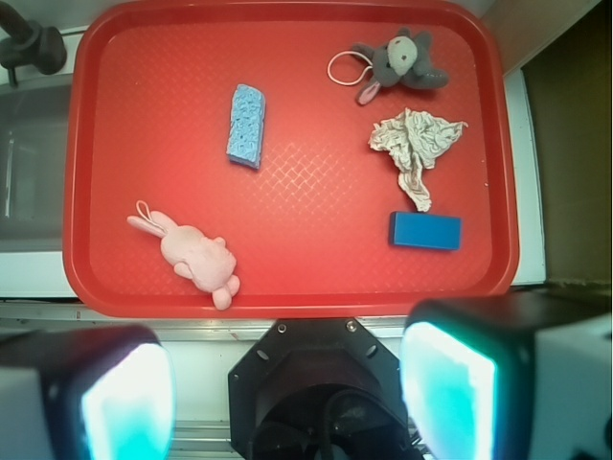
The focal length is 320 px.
Query: how far away is the white paper at [413, 145] from the point at [317, 19]
In cm, please.
Result: 16.0 cm
Query: How far from the camera would you say the point at [91, 274] is (cm)?
Result: 27.9 cm
Query: What's the depth to the white paper at [413, 145] (cm)?
Result: 27.0 cm
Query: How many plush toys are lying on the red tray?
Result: Two plush toys
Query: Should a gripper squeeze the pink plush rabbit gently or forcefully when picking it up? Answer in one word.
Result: Gently
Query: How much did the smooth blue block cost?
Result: The photo doesn't show the block's price, so I can't tell.
